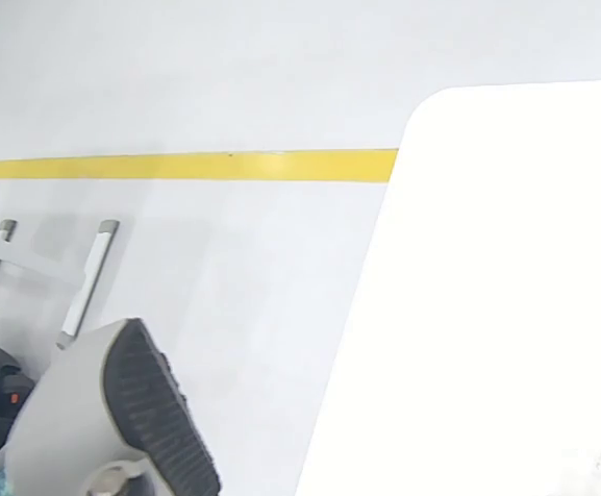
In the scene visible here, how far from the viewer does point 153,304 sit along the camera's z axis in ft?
5.50

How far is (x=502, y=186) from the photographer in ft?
1.58

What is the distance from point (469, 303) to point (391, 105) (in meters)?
1.13

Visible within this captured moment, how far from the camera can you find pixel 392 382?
1.511 ft

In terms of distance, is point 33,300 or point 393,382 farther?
point 33,300

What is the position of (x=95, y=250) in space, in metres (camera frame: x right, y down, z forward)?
(-0.707, 0.018, 1.932)

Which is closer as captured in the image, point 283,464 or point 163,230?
point 283,464

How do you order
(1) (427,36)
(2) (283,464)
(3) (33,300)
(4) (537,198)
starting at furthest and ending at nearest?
1. (3) (33,300)
2. (1) (427,36)
3. (2) (283,464)
4. (4) (537,198)

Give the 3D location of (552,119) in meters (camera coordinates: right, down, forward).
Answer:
(0.247, -0.131, 0.480)

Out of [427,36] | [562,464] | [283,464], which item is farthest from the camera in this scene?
[427,36]

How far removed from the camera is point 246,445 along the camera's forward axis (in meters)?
1.26

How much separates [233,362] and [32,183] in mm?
1512

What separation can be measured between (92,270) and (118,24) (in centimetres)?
129.8

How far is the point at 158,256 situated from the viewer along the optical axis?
1760mm

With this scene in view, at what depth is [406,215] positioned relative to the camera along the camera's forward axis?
53.2 centimetres

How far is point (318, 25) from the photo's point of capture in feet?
5.95

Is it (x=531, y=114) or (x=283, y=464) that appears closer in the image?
(x=531, y=114)

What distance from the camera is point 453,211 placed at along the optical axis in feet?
1.65

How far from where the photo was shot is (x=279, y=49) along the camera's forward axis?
1872mm

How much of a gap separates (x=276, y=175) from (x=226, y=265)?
310mm

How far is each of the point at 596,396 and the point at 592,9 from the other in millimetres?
1256

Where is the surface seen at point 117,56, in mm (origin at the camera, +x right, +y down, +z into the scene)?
(-773, -810, 2489)

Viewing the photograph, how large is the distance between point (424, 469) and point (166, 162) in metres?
1.72
